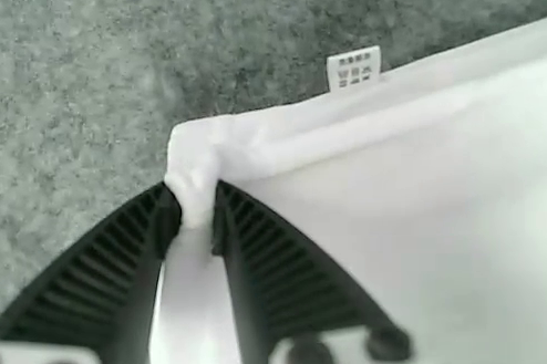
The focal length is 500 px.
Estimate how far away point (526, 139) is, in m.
0.13
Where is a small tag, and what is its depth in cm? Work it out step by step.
Position in the image: (353, 68)
Opposite edges: (328, 76), (380, 64)
Apparent size = √((380 - 328)² + (76 - 64)²) = 53 px
Real size ≈ 1.5 cm
Distance = focal length · real size / apparent size = 500 · 1.5 / 53 = 14.2 cm
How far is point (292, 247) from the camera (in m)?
0.10
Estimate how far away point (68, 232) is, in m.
0.16
